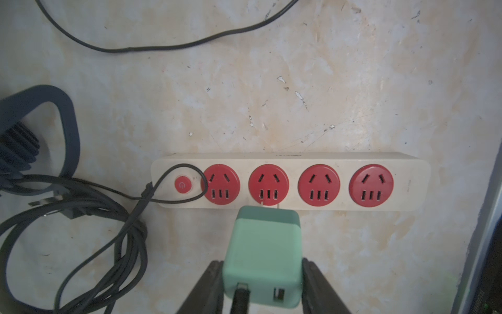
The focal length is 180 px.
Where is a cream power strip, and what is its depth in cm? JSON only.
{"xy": [408, 184], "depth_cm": 15.3}
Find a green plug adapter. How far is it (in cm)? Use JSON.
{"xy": [262, 245], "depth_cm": 9.0}
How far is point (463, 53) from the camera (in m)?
0.151
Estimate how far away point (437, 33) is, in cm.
14.9
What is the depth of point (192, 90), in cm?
17.1
